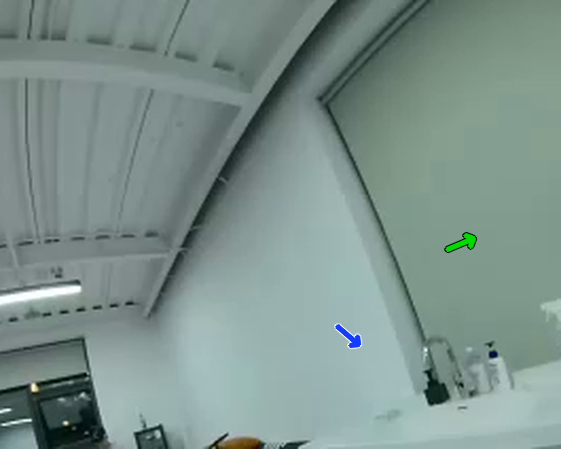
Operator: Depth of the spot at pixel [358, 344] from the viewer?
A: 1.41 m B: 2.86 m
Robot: A
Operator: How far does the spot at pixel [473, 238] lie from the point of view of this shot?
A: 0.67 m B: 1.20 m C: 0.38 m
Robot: B
